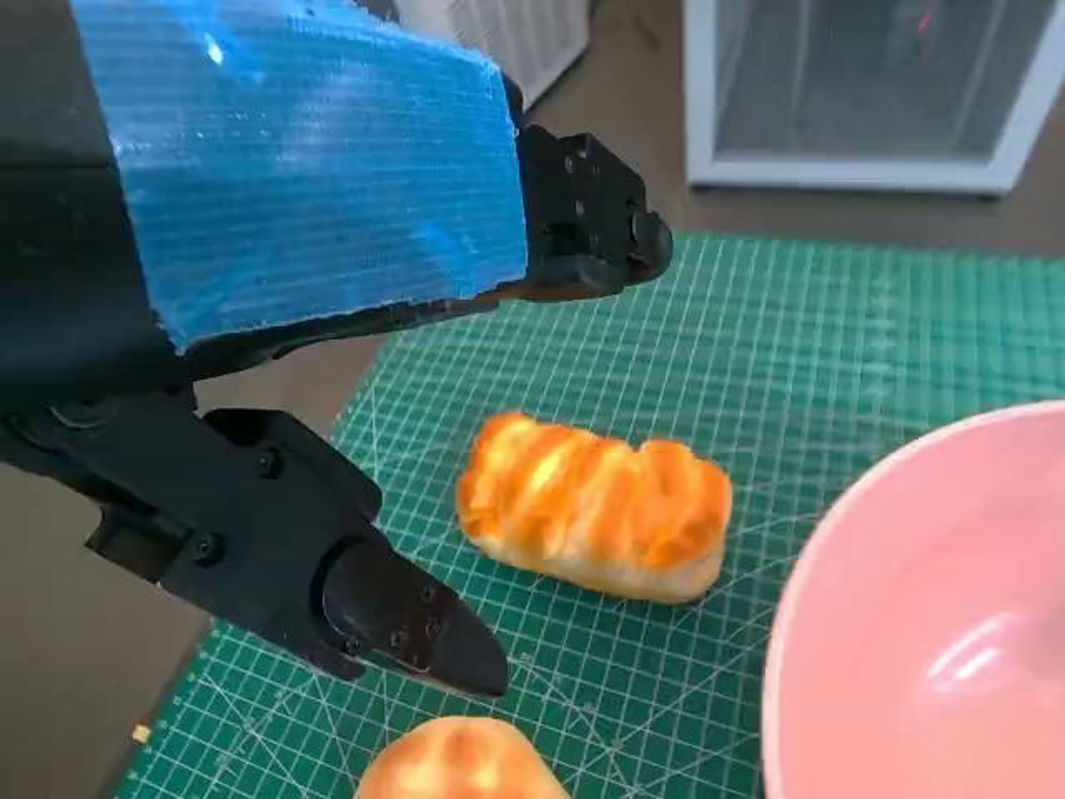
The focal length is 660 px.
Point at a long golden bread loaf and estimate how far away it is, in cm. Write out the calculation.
Pixel: (594, 505)
Opposite edges: (456, 485), (726, 533)
Apparent size = sqrt((726 - 456)^2 + (533 - 485)^2) = 274 px
True size ≈ 10.8 cm
Distance from the camera = focal length * true size / apparent size = 660 * 10.8 / 274 = 26.0 cm
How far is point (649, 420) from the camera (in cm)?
31.3
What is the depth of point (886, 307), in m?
0.33
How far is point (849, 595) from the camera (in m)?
0.18
